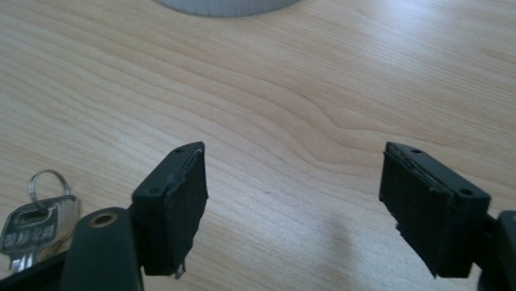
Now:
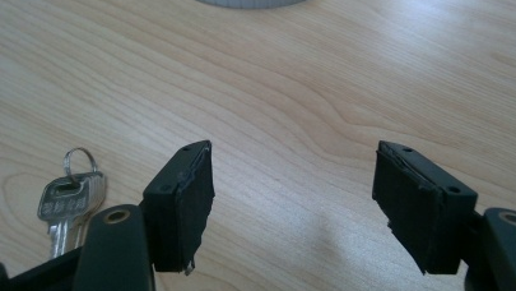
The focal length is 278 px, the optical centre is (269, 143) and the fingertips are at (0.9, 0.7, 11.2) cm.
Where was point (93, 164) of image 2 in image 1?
[65, 187]
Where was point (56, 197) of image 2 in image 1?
[21, 226]
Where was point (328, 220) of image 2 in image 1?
[325, 233]
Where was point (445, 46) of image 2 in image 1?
[434, 44]
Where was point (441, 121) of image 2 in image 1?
[437, 121]
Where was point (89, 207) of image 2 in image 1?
[59, 235]
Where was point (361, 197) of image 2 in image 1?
[359, 205]
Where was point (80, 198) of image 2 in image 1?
[48, 226]
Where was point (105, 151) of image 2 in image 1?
[78, 172]
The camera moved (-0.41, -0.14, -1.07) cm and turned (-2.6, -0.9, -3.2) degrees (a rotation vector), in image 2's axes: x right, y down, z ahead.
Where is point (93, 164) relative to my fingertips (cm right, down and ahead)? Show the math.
Same point in image 1: (65, 187)
Lens distortion: small
With the camera's turn undone = (65, 187) rotated by (2.6, 0.9, 3.2) degrees = (71, 163)
Disparity in x = 71 − 93 = -22 px
Pixels from centre = 71 − 269 = -198 px
Depth = (focal length × move right − pixels from centre × move ahead) ÷ disparity = (278 × (-0.41) − (-198) × (-1.07)) ÷ (-22) = (-113.98 − 211.86) ÷ (-22) = -325.84 ÷ (-22) = 14.8 cm
Right of the camera = (x − centre x) × depth ÷ focal length = (93 − 269) × 14.8 ÷ 278 = -9.4 cm
Down from the camera = (y − centre y) × depth ÷ focal length = (164 − 143) × 14.8 ÷ 278 = 1.1 cm
From the fingertips = (right, down, depth) − fingertips = (-9.4, 1.1, 14.8) − (0.9, 0.7, 11.2) = (-10.3, 0.4, 3.6) cm
If I closed now, would that point be between the fingertips? no
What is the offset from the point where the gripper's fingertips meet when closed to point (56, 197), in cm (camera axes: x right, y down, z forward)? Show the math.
Same point in image 1: (21, 226)
Lens distortion: small
With the camera's turn undone = (21, 226) rotated by (2.6, 0.9, 3.2) degrees = (28, 198)
Disparity in x = 28 − 56 = -28 px
Pixels from centre = 28 − 269 = -241 px
Depth = (focal length × move right − pixels from centre × move ahead) ÷ disparity = (278 × (-0.41) − (-241) × (-1.07)) ÷ (-28) = (-113.98 − 257.87) ÷ (-28) = -371.85 ÷ (-28) = 13.3 cm
Right of the camera = (x − centre x) × depth ÷ focal length = (56 − 269) × 13.3 ÷ 278 = -10.2 cm
Down from the camera = (y − centre y) × depth ÷ focal length = (197 − 143) × 13.3 ÷ 278 = 2.6 cm
From the fingertips = (right, down, depth) − fingertips = (-10.2, 2.6, 13.3) − (0.9, 0.7, 11.2) = (-11.1, 1.9, 2.1) cm
If I closed now, would that point be between the fingertips? no
